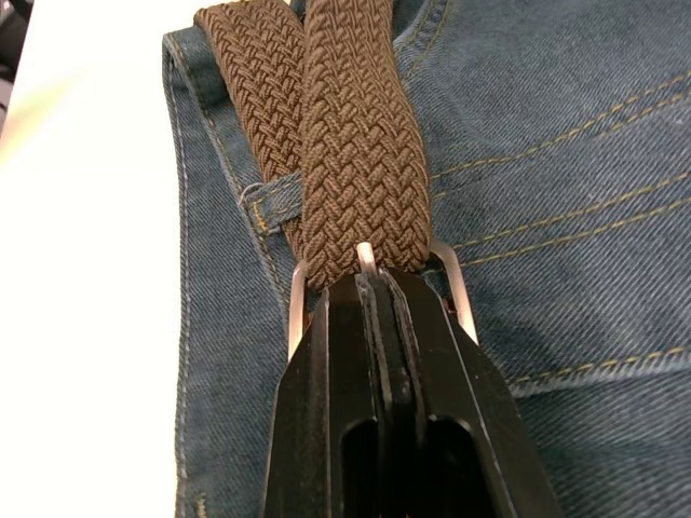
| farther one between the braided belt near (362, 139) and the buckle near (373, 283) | braided belt |
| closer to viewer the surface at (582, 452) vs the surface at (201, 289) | surface at (582, 452) |
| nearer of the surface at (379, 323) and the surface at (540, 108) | surface at (379, 323) |
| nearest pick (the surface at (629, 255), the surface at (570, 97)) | surface at (629, 255) |
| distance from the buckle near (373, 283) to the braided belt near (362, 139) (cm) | 3.9 |
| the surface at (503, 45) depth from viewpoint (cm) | 13.9 |
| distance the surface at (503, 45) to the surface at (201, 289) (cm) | 12.5 |
